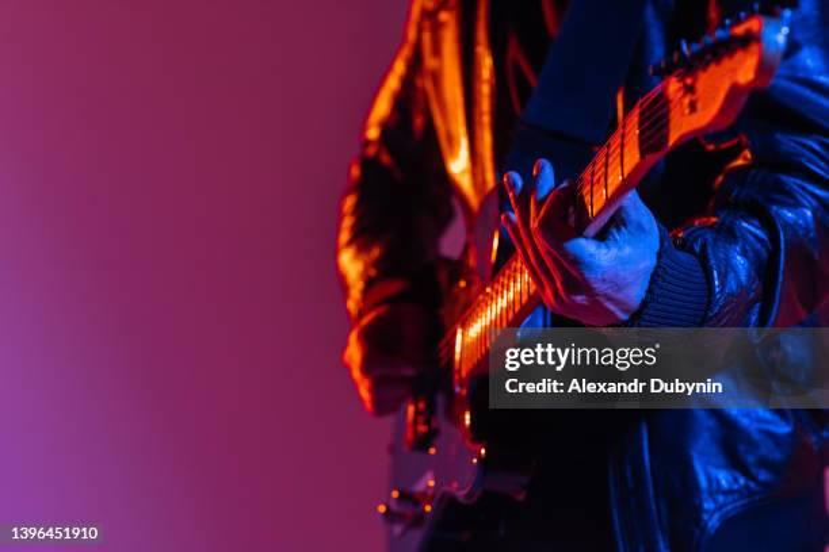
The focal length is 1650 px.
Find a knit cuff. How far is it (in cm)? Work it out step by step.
Pixel: (673, 291)
Edges: (665, 326), (682, 250)
Apparent size = √((682 − 665)² + (326 − 250)²) = 78 px
Actual size ≈ 9.4 cm
Distance = focal length × actual size ÷ apparent size = 1650 × 9.4 ÷ 78 = 198.8 cm
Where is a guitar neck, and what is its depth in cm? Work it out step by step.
Pixel: (592, 215)
Edges: (451, 364), (671, 104)
Apparent size = √((671 − 451)² + (364 − 104)²) = 341 px
Actual size ≈ 38.9 cm
Distance = focal length × actual size ÷ apparent size = 1650 × 38.9 ÷ 341 = 188.2 cm
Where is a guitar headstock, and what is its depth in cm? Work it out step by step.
Pixel: (721, 73)
Edges: (667, 137), (787, 10)
Apparent size = √((787 − 667)² + (137 − 10)²) = 175 px
Actual size ≈ 17.6 cm
Distance = focal length × actual size ÷ apparent size = 1650 × 17.6 ÷ 175 = 165.9 cm
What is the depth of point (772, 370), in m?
2.199
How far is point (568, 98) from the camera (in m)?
2.492
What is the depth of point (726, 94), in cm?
163.2
